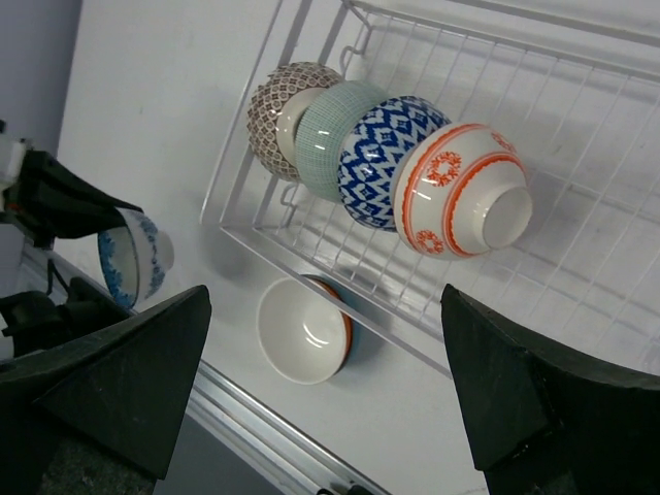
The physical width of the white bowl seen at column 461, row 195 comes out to 9.1 cm.
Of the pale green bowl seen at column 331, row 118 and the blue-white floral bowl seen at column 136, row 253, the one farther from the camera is the blue-white floral bowl.
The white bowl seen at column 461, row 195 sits 27.6 cm from the camera.
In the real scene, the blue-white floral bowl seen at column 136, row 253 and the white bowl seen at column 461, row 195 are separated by 33.3 cm, point to point.
